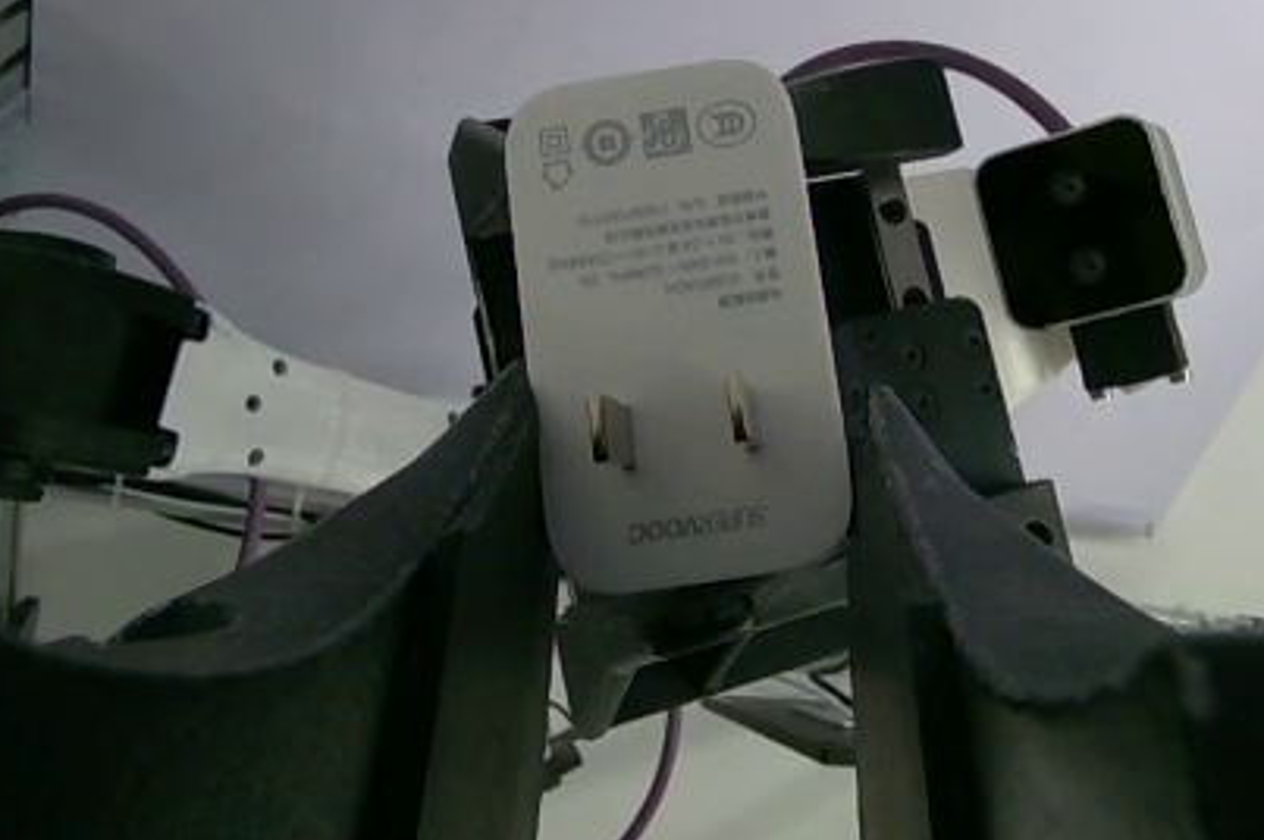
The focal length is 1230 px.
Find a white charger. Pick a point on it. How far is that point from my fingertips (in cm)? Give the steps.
Where the fingertips would meet: at (715, 398), depth ≈ 14.9 cm
White charger: at (669, 293), depth ≈ 12.9 cm
Ahead = object depth − fingertip depth = 12.9 − 14.9 = -2.0 cm
Right of the fingertips ≈ -0.4 cm
Down from the fingertips ≈ -1.3 cm
Distance = √(ahead² + right² + down²) = √((-2.0)² + (-0.4)² + (-1.3)²) = 2.4 cm
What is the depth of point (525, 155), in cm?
13.2
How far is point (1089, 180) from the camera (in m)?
0.272
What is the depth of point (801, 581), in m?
0.170
